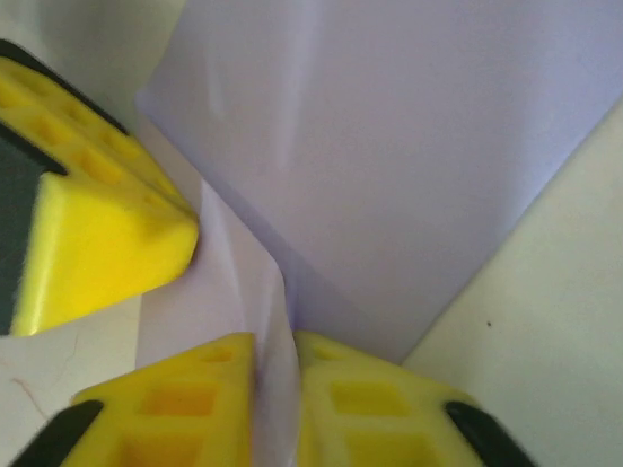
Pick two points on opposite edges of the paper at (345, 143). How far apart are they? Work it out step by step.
Physical span: about 9.1 cm
Opposite edges: (173, 143), (579, 143)
Span in the image = 579 - 173 = 406 px
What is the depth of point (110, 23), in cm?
14.2
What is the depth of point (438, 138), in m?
0.08
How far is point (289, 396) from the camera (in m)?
0.09
